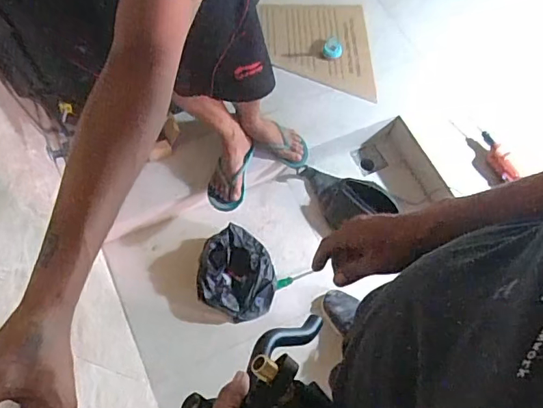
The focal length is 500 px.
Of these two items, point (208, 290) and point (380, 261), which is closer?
point (380, 261)

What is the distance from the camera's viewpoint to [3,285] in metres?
0.568

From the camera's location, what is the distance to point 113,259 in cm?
144.1

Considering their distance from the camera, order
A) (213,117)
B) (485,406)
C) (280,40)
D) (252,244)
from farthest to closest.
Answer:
(280,40) → (252,244) → (213,117) → (485,406)

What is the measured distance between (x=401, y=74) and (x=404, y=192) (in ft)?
1.425

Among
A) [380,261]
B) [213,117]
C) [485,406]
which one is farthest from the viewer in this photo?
[213,117]

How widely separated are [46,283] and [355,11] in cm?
163.2

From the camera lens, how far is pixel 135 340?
4.476 feet

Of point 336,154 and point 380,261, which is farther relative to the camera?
point 336,154

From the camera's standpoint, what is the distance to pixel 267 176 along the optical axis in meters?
1.531

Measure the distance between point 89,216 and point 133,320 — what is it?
104.2 centimetres

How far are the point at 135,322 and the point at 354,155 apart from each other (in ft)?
2.817

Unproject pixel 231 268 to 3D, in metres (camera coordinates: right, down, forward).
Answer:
(-0.114, 0.184, 1.409)

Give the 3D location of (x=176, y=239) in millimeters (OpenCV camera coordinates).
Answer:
(-286, 108, 1496)

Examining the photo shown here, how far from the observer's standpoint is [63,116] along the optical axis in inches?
51.31

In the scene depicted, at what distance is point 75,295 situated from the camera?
15.75 inches

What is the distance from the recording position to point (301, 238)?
60.58 inches

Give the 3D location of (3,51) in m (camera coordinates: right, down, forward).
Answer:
(-0.605, -0.343, 1.116)

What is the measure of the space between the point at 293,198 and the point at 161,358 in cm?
61.6

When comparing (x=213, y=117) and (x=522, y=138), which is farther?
(x=522, y=138)

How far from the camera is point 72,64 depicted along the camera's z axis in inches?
46.65

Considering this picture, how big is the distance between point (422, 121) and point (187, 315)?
1054mm

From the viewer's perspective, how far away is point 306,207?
1.568 metres
